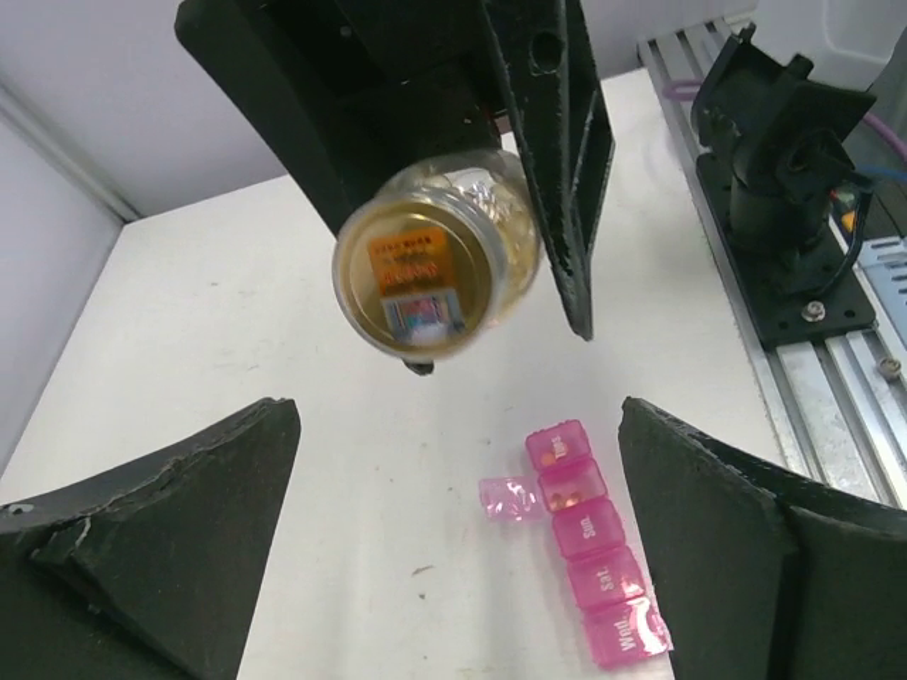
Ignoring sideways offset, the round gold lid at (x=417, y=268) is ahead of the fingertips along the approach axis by 1.2 cm.
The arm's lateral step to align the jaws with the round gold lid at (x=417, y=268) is 0.9 cm to the left.
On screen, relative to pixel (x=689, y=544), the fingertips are higher.
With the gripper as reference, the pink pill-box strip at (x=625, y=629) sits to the right.
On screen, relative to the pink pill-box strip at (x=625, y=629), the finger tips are higher.
